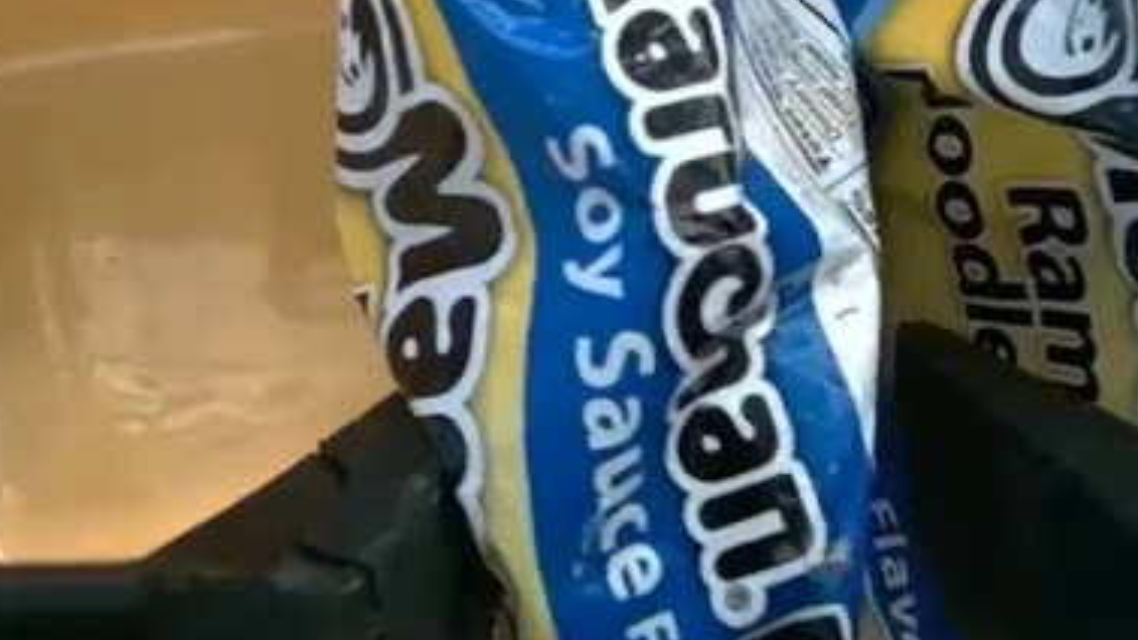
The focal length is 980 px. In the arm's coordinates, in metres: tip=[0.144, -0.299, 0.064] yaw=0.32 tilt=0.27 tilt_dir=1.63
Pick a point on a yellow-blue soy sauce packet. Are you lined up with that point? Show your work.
Yellow-blue soy sauce packet: pixel (608, 170)
Where the gripper would land: (719, 364)
Gap right in the image ≈ -0.014 m
Gap up in the image ≈ 0.024 m
Image right, in the arm's axes = (cos(yaw), sin(yaw)) = (cos(0.32), sin(0.32)) = (0.949, 0.315)
Image up, in the arm's axes = (-sin(yaw), cos(yaw)) = (-0.315, 0.949)
Move = gap right * image right + gap up * image up = -0.014 * (0.949, 0.315) + 0.024 * (-0.315, 0.949) = (-0.021, 0.018) m
Target = tip + move = (0.144, -0.299) + (-0.021, 0.018) = (0.123, -0.281) m
Distance to move = sqrt((-0.021)^2 + 0.018^2) = 0.028 m
Lined up (within 0.02 m)? 0.028 >= 0.02, so no
